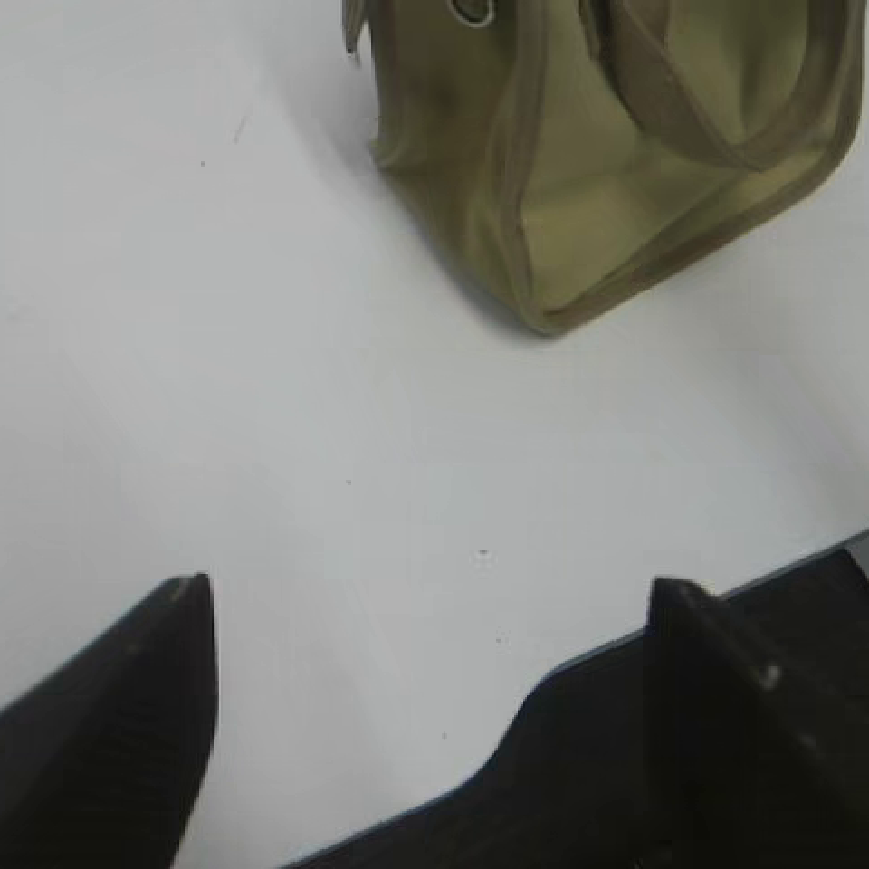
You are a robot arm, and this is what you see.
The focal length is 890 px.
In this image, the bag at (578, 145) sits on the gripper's right.
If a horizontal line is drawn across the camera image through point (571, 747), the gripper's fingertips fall above it.
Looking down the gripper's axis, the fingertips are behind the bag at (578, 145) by 253 millimetres.
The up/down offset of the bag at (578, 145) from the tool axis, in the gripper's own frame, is 43 millimetres up.
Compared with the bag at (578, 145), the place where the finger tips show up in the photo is lower.
